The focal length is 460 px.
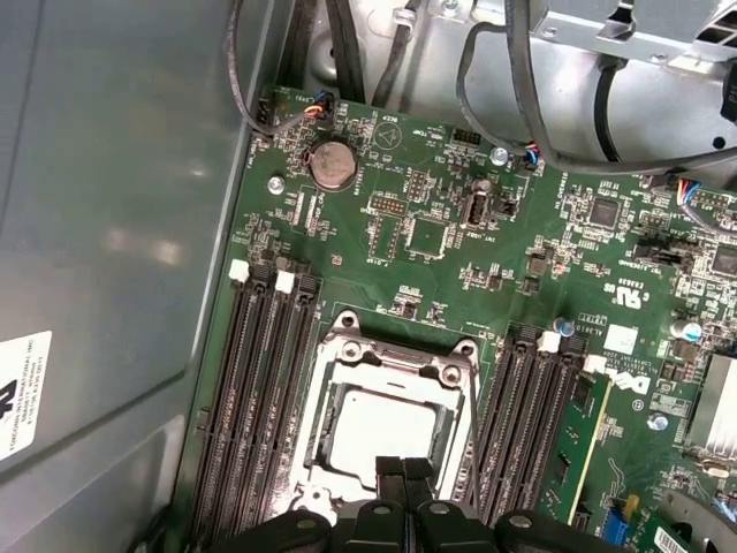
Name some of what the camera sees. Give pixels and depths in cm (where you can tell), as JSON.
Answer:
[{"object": "green circuit board", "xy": [438, 242], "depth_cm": 20.6}, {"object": "big window", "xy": [384, 432]}, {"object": "silver surround", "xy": [328, 430], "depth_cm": 21.2}]

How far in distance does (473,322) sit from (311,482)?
0.10 meters

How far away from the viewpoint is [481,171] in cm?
20.3

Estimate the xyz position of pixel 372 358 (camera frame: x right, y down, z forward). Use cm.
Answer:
(0.2, 3.4, 20.6)

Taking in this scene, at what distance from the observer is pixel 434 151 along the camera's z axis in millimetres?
203

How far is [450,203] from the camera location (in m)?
0.20

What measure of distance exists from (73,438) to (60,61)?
0.10 meters

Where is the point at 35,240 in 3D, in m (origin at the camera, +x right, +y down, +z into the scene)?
(-0.074, -0.009, 0.099)

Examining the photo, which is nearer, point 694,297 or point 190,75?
point 190,75

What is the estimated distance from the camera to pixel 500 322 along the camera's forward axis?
207 mm

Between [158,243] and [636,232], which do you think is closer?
[158,243]

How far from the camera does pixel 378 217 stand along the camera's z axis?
20.6 cm

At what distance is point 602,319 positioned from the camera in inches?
8.07

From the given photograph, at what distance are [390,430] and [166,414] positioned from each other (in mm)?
98

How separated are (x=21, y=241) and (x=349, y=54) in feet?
0.54

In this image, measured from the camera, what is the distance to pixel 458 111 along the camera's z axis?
0.709 ft

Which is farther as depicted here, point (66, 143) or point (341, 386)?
point (341, 386)

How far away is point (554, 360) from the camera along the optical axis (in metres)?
0.20
